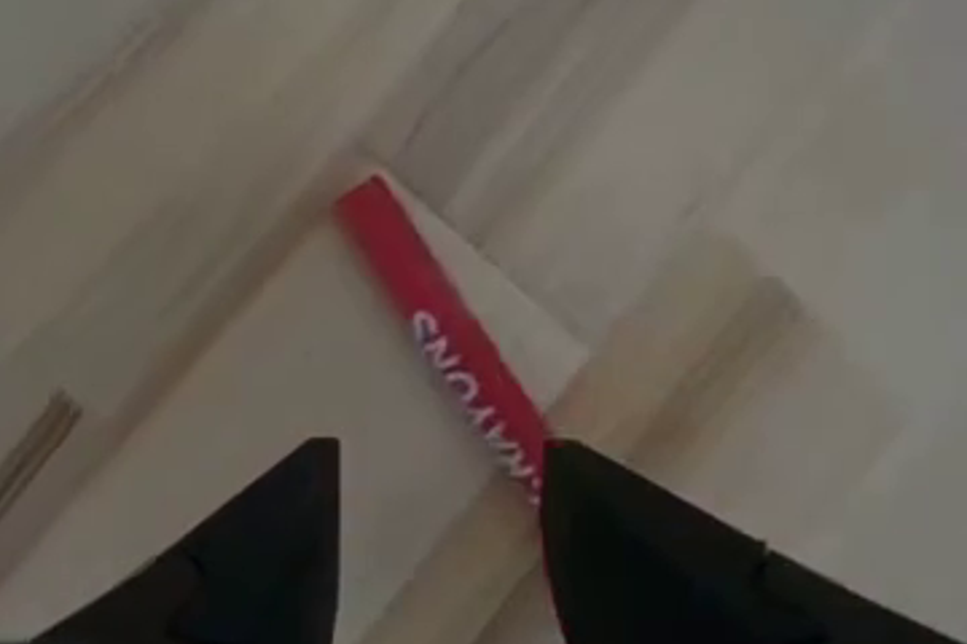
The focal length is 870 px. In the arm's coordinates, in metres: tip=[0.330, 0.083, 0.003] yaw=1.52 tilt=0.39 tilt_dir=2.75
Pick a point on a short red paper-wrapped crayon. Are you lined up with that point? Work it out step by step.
Short red paper-wrapped crayon: pixel (447, 350)
Where the gripper would land: (435, 474)
Error right in the picture ≈ 0.001 m
Error up in the picture ≈ 0.018 m
Picture right, in the arm's axes = (cos(yaw), sin(yaw)) = (cos(1.52), sin(1.52)) = (0.051, 0.999)
Picture up, in the arm's axes = (-sin(yaw), cos(yaw)) = (-0.999, 0.051)
Move = error right × picture right + error up × picture up = 0.001 × (0.051, 0.999) + 0.018 × (-0.999, 0.051) = (-0.018, 0.002) m
Goal = tip + move = (0.330, 0.083) + (-0.018, 0.002) = (0.312, 0.085) m
Distance to move = √((-0.018)² + 0.002²) = 0.018 m
Lined up (within 0.02 m)? 0.018 < 0.02, so yes
